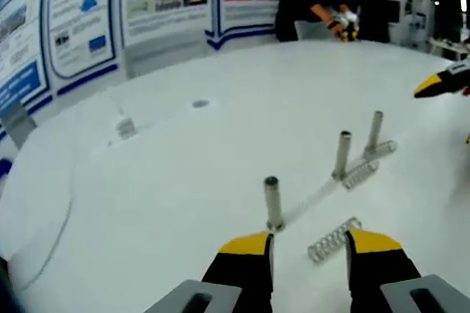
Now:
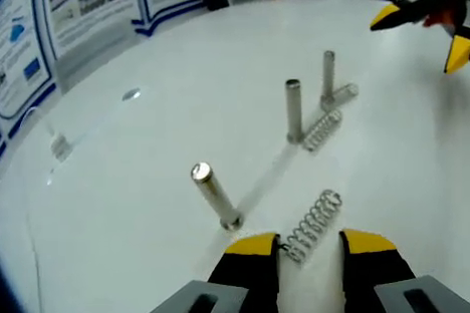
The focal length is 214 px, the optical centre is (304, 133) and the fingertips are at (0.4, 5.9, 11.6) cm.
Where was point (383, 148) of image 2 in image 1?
[405, 197]
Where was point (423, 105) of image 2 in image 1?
[449, 167]
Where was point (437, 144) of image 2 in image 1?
[452, 202]
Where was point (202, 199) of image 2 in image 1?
[262, 201]
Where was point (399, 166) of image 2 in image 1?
[415, 212]
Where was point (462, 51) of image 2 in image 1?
out of view
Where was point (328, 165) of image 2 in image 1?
[360, 201]
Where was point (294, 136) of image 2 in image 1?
[338, 174]
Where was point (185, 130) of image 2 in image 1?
[248, 148]
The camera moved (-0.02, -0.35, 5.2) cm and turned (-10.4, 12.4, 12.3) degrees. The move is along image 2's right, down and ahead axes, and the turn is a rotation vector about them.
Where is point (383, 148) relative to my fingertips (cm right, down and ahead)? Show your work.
Match in image 1: (405, 197)
Lens distortion: too large to triangulate
Depth by eye ≈ 18.3 cm
Right of the camera ≈ 7.1 cm
Down from the camera ≈ 1.4 cm
From the fingertips = (right, down, depth) − fingertips = (7.1, 1.4, 18.3) − (0.4, 5.9, 11.6) = (6.7, -4.5, 6.7) cm
Is that point where the fingertips would close? no
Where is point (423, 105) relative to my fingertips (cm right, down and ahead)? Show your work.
Match in image 1: (449, 167)
Lens distortion: too large to triangulate
Depth by eye ≈ 23.5 cm
Right of the camera ≈ 14.7 cm
Down from the camera ≈ -3.4 cm
From the fingertips = (right, down, depth) − fingertips = (14.7, -3.4, 23.5) − (0.4, 5.9, 11.6) = (14.3, -9.3, 11.9) cm
Is that point where the fingertips would close? no
